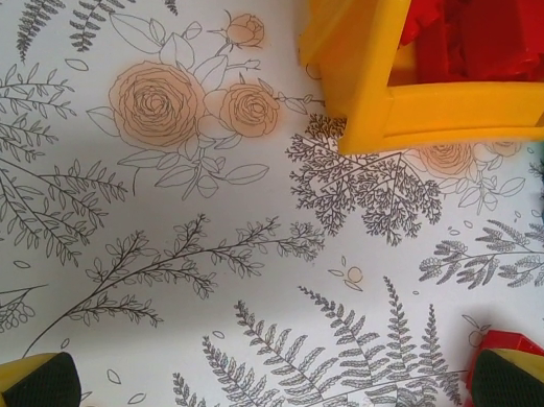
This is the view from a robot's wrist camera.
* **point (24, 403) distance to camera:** 2.9in
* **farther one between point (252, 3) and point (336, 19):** point (252, 3)
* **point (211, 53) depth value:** 7.5in
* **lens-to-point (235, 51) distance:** 7.6in
